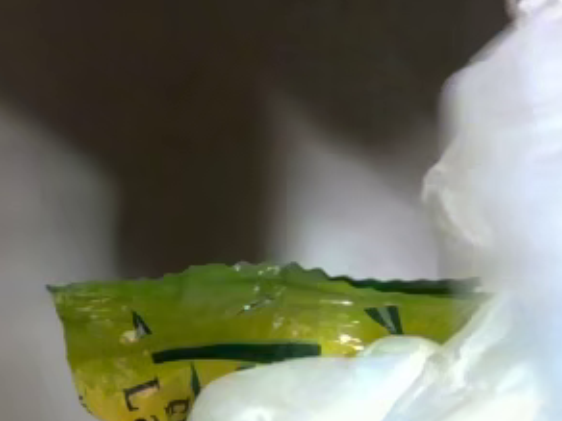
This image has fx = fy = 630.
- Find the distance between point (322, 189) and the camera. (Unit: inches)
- Roughly 6.0 in from the viewpoint.
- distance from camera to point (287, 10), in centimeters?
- The camera is 13.7 cm from point (287, 10).
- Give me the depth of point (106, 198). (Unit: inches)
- Point (106, 198) sits about 5.6 in away.
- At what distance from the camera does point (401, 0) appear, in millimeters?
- 142 mm, roughly.
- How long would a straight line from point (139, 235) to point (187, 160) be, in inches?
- It comes to 0.8 in.
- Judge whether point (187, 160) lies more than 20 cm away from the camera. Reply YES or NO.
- NO
